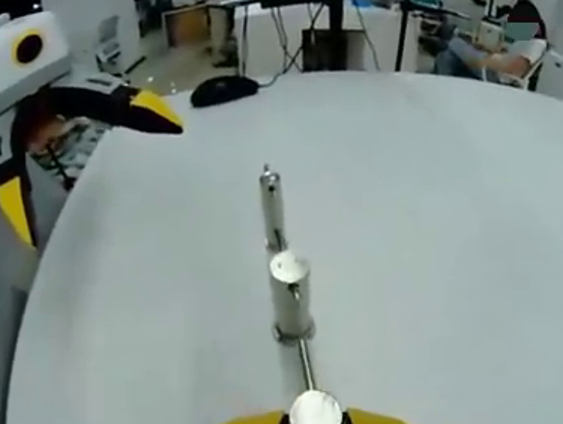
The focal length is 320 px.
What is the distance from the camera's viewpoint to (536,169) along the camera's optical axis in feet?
1.089

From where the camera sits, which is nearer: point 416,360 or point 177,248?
point 416,360

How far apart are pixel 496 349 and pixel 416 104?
0.406m

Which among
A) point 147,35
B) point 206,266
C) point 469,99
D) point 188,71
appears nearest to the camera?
point 206,266

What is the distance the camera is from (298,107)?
452 millimetres

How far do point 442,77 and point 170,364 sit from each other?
71.7 centimetres

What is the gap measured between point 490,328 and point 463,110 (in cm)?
41.3

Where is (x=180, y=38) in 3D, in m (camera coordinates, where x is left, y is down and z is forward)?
(1.607, -2.826, 4.373)

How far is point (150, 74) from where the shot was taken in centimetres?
360.9

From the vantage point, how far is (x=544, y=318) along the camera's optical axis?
17.5 cm

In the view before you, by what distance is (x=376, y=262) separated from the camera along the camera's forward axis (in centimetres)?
23.0

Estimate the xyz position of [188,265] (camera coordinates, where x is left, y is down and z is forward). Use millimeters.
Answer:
(74, 40, 241)

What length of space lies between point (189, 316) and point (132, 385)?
0.063 m

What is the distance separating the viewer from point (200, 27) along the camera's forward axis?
13.724 feet

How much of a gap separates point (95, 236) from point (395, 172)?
0.311m

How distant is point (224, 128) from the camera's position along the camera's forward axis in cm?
41.5

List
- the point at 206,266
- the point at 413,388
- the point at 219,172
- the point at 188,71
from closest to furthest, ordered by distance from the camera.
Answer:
1. the point at 413,388
2. the point at 206,266
3. the point at 219,172
4. the point at 188,71

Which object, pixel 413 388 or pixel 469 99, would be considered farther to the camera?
pixel 469 99

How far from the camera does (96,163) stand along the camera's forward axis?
39.3 cm

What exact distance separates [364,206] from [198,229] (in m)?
0.146

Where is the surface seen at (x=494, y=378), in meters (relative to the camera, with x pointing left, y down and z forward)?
(-0.138, 0.101, 0.150)

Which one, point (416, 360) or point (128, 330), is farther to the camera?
point (128, 330)

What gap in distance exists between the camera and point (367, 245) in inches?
9.55
